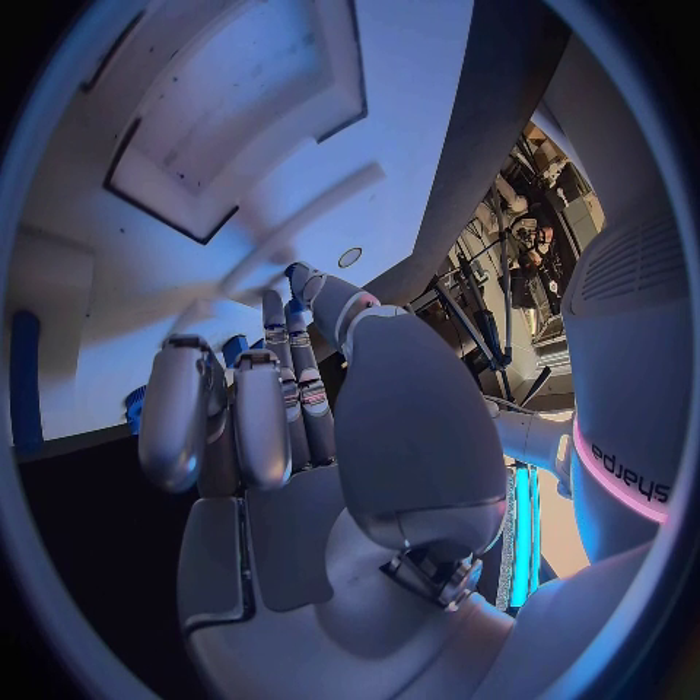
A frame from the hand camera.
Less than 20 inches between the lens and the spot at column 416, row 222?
Yes.
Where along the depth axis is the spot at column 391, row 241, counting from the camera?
7.1 inches.
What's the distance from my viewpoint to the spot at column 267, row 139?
1.7 inches.
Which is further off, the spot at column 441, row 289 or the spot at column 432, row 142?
The spot at column 441, row 289.
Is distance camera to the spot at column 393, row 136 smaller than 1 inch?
No.
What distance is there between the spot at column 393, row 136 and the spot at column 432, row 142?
1.3 inches.
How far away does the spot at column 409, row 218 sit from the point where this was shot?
6.2 inches.
